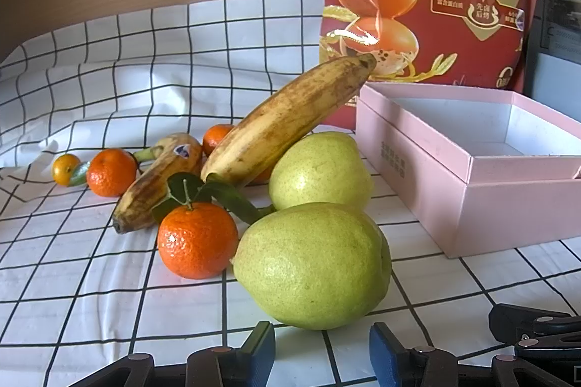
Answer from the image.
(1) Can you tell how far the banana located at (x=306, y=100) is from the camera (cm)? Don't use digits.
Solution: twenty-one centimetres
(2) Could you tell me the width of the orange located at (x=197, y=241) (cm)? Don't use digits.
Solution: five centimetres
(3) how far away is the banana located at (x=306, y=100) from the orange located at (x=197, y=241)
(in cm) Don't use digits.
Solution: ten centimetres
